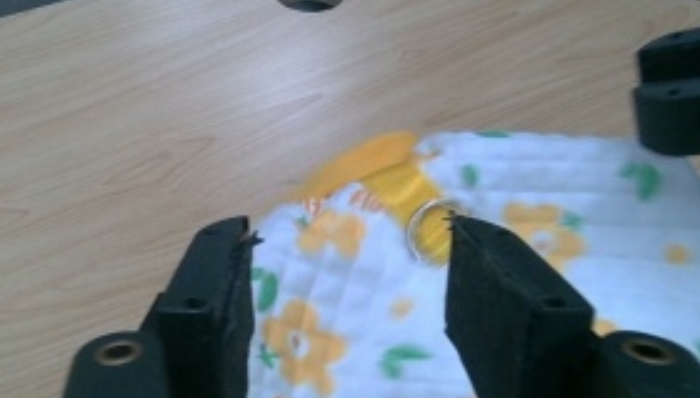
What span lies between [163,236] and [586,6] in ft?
1.14

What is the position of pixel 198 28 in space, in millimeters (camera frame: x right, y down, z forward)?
(-102, -113, 360)

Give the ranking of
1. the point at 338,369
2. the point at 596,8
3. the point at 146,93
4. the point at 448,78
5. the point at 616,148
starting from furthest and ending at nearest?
the point at 596,8
the point at 448,78
the point at 146,93
the point at 616,148
the point at 338,369

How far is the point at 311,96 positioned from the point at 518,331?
0.26 meters

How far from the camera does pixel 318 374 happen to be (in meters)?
0.18

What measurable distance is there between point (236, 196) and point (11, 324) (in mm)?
112

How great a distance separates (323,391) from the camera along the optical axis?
6.93 inches

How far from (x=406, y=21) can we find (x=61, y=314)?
11.44 inches

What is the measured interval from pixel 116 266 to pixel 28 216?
55mm

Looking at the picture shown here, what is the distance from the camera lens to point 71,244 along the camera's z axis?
232 mm

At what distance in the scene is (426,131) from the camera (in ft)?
1.01

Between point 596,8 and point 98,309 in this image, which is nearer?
point 98,309

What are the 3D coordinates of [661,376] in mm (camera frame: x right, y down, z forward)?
(35, 20, 63)

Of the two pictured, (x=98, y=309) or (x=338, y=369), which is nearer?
(x=338, y=369)

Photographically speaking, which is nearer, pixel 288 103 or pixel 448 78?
pixel 288 103

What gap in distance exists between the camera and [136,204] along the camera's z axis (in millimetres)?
252

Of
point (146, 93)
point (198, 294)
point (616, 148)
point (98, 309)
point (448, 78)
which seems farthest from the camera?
point (448, 78)

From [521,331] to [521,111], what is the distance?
0.27 metres

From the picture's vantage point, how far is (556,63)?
0.36m

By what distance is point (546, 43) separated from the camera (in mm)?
380

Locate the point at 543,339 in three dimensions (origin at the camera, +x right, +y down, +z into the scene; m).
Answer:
(0.025, 0.018, 0.073)

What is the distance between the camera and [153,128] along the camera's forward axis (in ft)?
0.95

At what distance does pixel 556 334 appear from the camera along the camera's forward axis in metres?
0.07
